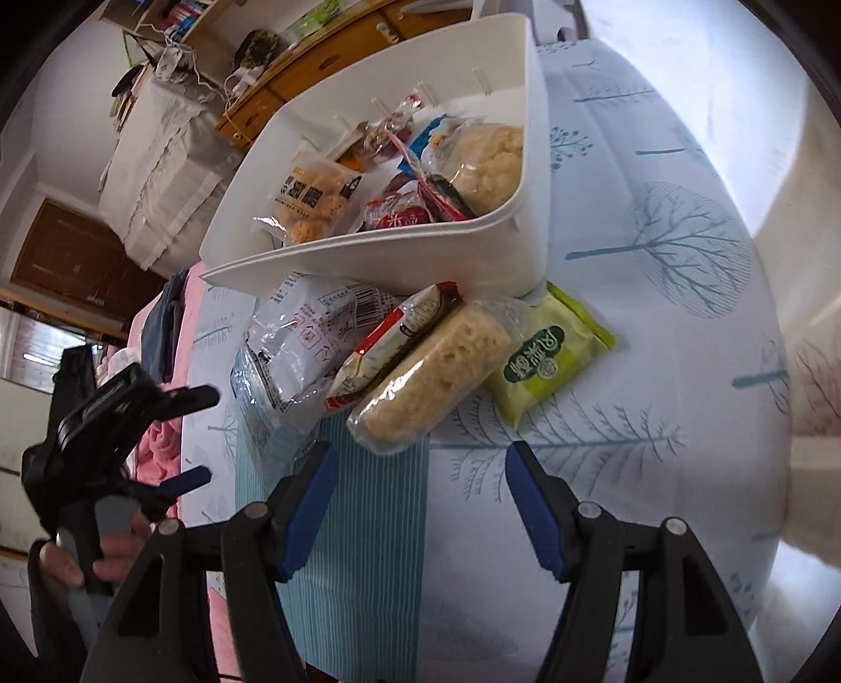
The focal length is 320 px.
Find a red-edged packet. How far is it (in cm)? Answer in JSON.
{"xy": [419, 314], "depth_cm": 13.8}
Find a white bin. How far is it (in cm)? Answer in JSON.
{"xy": [498, 242], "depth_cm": 11.8}
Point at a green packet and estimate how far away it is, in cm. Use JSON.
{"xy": [562, 333], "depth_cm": 15.2}
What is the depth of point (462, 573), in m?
0.162
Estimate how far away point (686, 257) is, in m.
0.135
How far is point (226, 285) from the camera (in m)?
0.261
